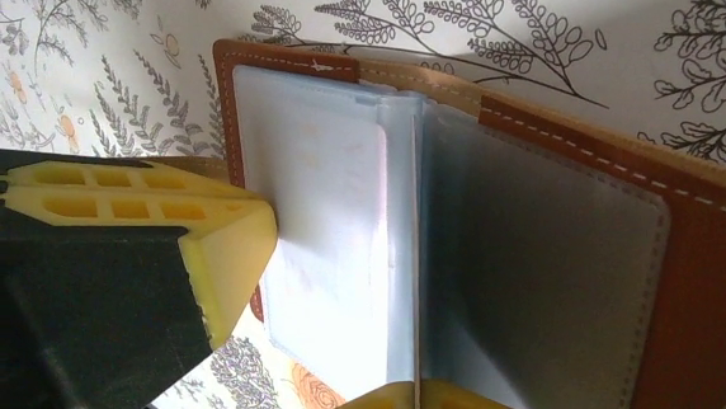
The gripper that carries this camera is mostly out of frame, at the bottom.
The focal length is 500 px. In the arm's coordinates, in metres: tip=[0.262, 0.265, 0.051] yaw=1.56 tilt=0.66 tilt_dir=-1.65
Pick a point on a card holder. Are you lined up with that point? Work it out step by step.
Card holder: pixel (604, 273)
Where the gripper would land if lowered straight down: (489, 332)
Offset right in the picture ≈ 0.025 m
Offset up in the picture ≈ 0.025 m
Picture right, in the arm's axes = (cos(yaw), sin(yaw)) = (cos(1.56), sin(1.56)) = (0.011, 1.000)
Picture up, in the arm's axes = (-sin(yaw), cos(yaw)) = (-1.000, 0.011)
Move = offset right × picture right + offset up × picture up = 0.025 × (0.011, 1.000) + 0.025 × (-1.000, 0.011) = (-0.025, 0.025) m
Target = tip + move = (0.262, 0.265) + (-0.025, 0.025) = (0.237, 0.290) m
Distance to move = √((-0.025)² + 0.025²) = 0.035 m
Lined up (within 0.02 m)? 0.035 ≥ 0.02, so no
